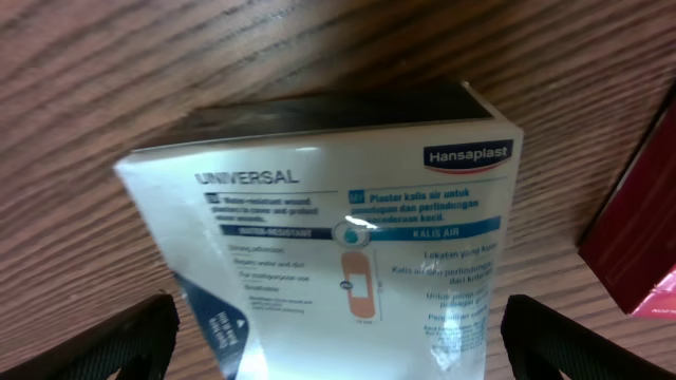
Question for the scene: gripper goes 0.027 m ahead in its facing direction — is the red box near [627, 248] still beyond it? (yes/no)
no

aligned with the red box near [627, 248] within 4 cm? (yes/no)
no

